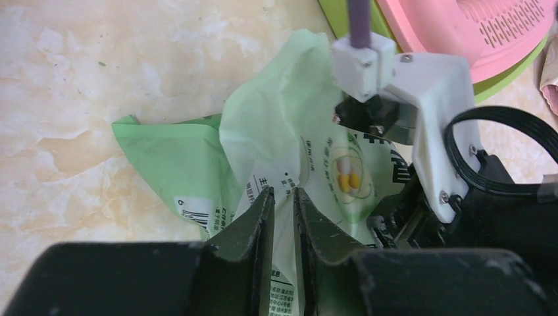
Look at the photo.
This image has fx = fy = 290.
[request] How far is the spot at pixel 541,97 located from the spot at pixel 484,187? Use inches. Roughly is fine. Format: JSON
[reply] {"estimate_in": 20}
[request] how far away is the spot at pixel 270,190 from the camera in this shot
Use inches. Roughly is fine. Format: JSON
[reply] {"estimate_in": 6}
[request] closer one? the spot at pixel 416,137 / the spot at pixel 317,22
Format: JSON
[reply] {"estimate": "spot at pixel 416,137"}
